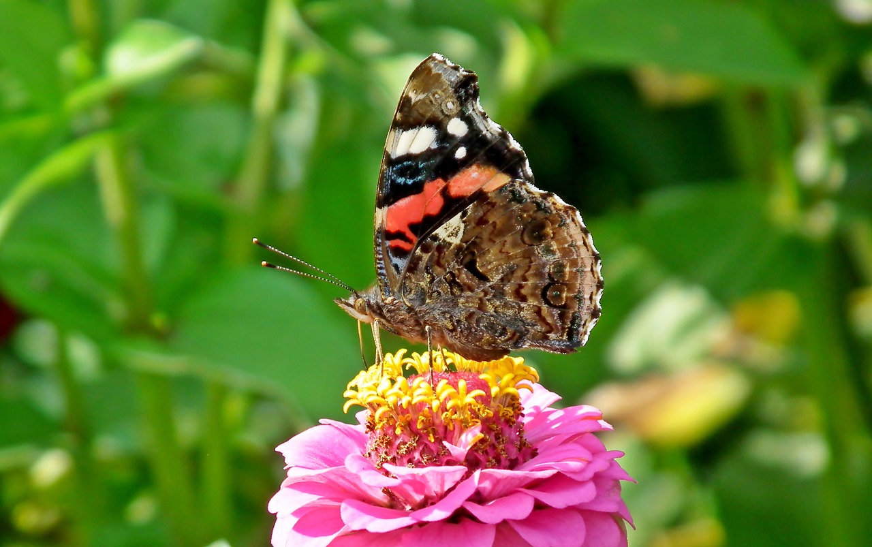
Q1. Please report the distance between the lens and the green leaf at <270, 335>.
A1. 253 mm.

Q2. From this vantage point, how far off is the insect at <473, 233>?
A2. 221 mm.

